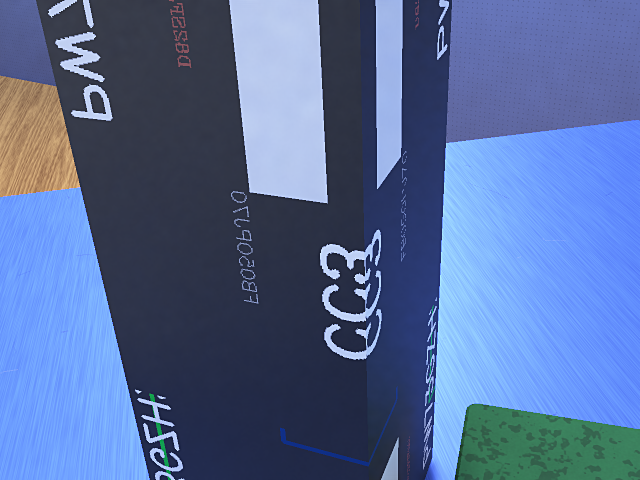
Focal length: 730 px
- what is distance of the spot at (57, 141) to the camera
A rough figure will do.
- Somewhere near 282 centimeters.
- what is distance of the spot at (233, 137) to the camera
A rough figure will do.
- Somewhere near 14 centimeters.
- what is distance of the spot at (625, 110) to the camera
A rough figure will do.
- Somewhere near 211 centimeters.
- what is distance of the spot at (186, 291) to the camera
A rough figure will do.
- Somewhere near 17 centimeters.
- what is distance of the spot at (374, 301) to the camera
A rough figure will do.
- Somewhere near 16 centimeters.
- what is distance of the spot at (304, 273) to the camera
A rough figure will do.
- Somewhere near 15 centimeters.
- Looking at this photo, what's the depth of the spot at (518, 403)? A rough figure will do.
- The spot at (518, 403) sits about 29 centimeters away.
- I'd like to know the distance between the spot at (57, 141) and the spot at (186, 291). A rough figure will do.
- They're about 285 centimeters apart.
